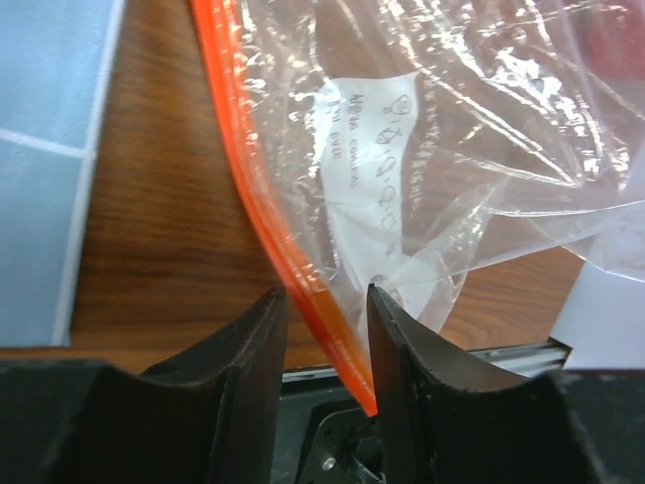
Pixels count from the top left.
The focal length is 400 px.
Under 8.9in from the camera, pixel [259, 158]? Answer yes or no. yes
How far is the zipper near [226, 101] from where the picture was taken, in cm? 13.2
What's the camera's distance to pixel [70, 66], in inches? 4.5
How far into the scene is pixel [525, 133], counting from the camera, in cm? 25.2
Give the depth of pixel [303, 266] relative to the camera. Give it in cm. 14.2
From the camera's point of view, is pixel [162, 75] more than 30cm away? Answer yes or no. no
